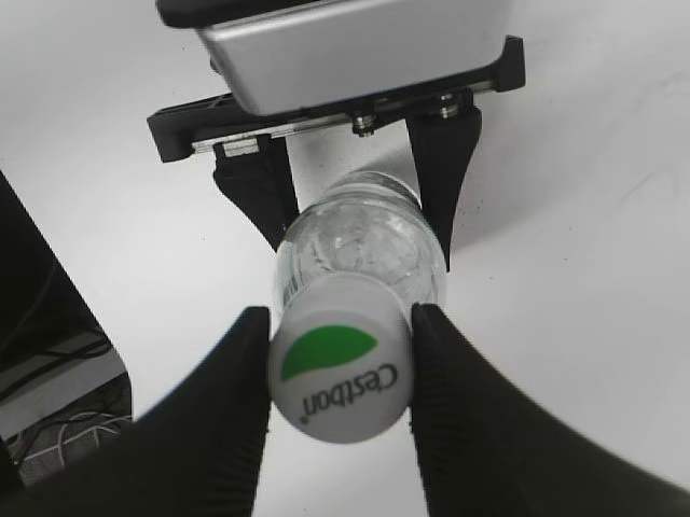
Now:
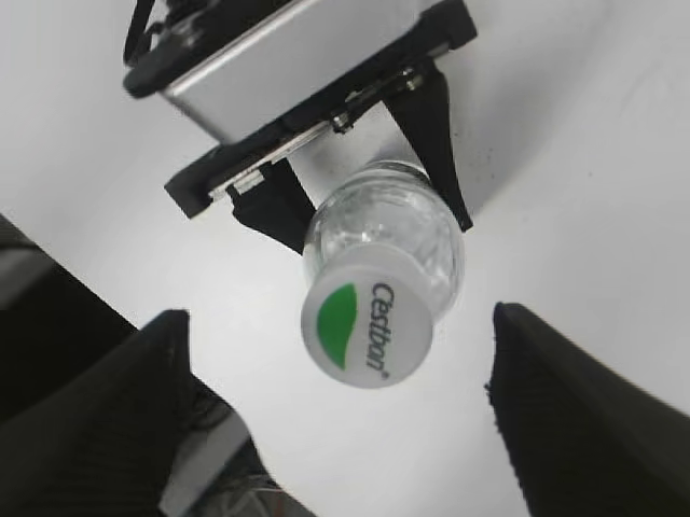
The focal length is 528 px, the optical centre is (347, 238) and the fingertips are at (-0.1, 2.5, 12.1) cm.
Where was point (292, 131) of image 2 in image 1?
[310, 116]
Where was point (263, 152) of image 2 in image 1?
[269, 124]
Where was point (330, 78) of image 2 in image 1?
[382, 87]
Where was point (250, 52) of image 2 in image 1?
[313, 26]
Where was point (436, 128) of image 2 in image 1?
[452, 165]
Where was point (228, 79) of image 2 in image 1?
[278, 44]
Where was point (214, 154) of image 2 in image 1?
[214, 105]
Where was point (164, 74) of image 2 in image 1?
[208, 12]
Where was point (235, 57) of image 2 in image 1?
[295, 25]
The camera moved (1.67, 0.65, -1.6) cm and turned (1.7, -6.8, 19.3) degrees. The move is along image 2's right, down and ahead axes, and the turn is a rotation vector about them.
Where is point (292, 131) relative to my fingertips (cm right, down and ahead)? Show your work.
In image 1: (310, 116)
Lens distortion: small
Without the rotation = (310, 116) rotated by (-1.7, 6.8, -19.3) degrees = (336, 141)
Shift in x = 336 - 292 = 44 px
Pixels from centre = 336 - 347 = -11 px
Depth = (focal length * move right - pixels from centre * move ahead) / shift = (528 * 1.67 - (-11) * (-1.6)) / 44 = (881.76 - 17.6) / 44 = 864.16 / 44 = 19.6 cm
Right of the camera = (x - centre x) * depth / focal length = (292 - 347) * 19.6 / 528 = -2.0 cm
Down from the camera = (y - centre y) * depth / focal length = (131 - 238) * 19.6 / 528 = -4.0 cm
From the fingertips = (right, down, depth) - fingertips = (-2.0, -4.0, 19.6) - (-0.1, 2.5, 12.1) = (-1.9, -6.5, 7.5) cm
Would closing now pinch that exact spot? no
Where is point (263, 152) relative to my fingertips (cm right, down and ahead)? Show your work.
In image 1: (269, 124)
Lens distortion: small
Without the rotation = (269, 124) rotated by (-1.7, 6.8, -19.3) degrees = (301, 163)
Shift in x = 301 - 263 = 38 px
Pixels from centre = 301 - 347 = -46 px
Depth = (focal length * move right - pixels from centre * move ahead) / shift = (528 * 1.67 - (-46) * (-1.6)) / 38 = (881.76 - 73.6) / 38 = 808.16 / 38 = 21.3 cm
Right of the camera = (x - centre x) * depth / focal length = (263 - 347) * 21.3 / 528 = -3.4 cm
Down from the camera = (y - centre y) * depth / focal length = (152 - 238) * 21.3 / 528 = -3.5 cm
From the fingertips = (right, down, depth) - fingertips = (-3.4, -3.5, 21.3) - (-0.1, 2.5, 12.1) = (-3.3, -6.0, 9.2) cm
Would closing now pinch that exact spot? no
